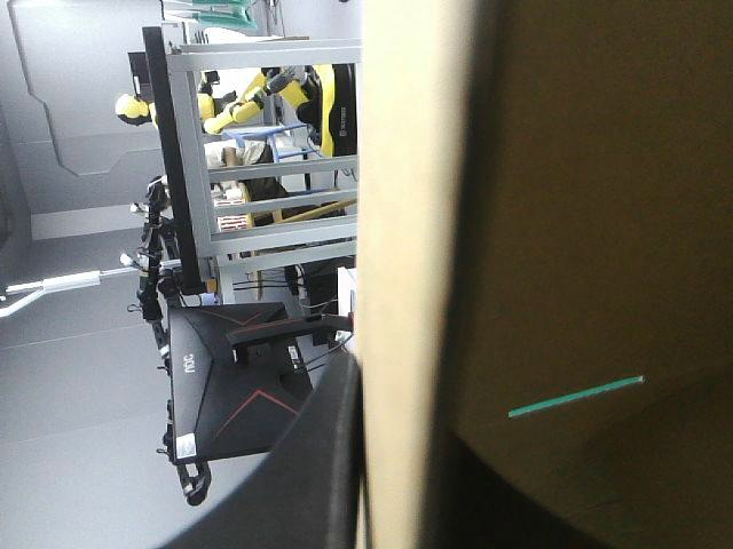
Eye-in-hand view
The point at (180, 102) to the point at (187, 20), how far? [cm] Just the number.
181
I'm trying to tell which is farther from the camera, the point at (464, 483) or the point at (180, 120).
point at (180, 120)
So is the point at (187, 20) further from the camera than 160 cm, would you say?
yep
Tell me if the point at (165, 267) is nearer to the camera than 90 cm.
nope
